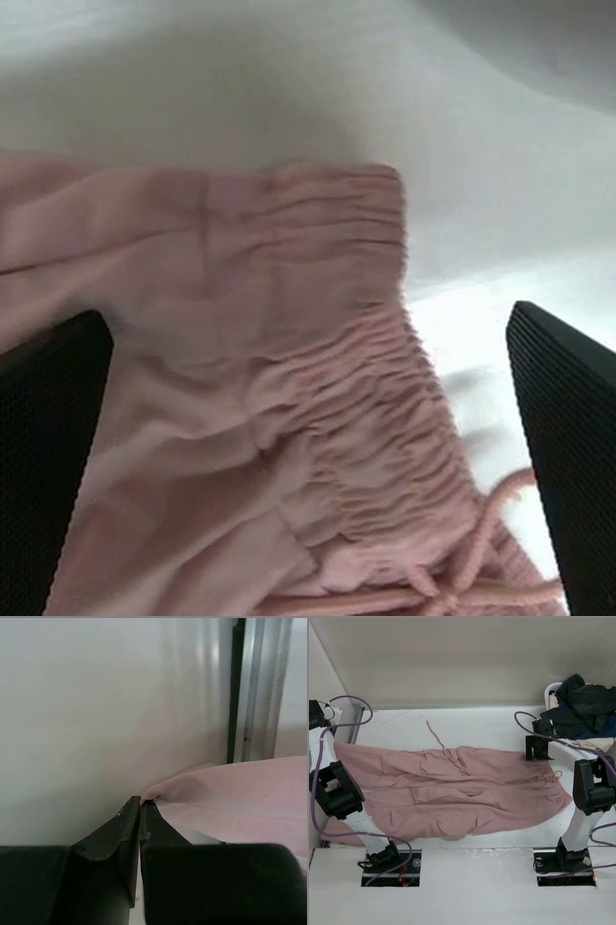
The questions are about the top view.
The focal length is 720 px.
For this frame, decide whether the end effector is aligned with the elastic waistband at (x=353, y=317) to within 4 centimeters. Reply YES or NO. YES.
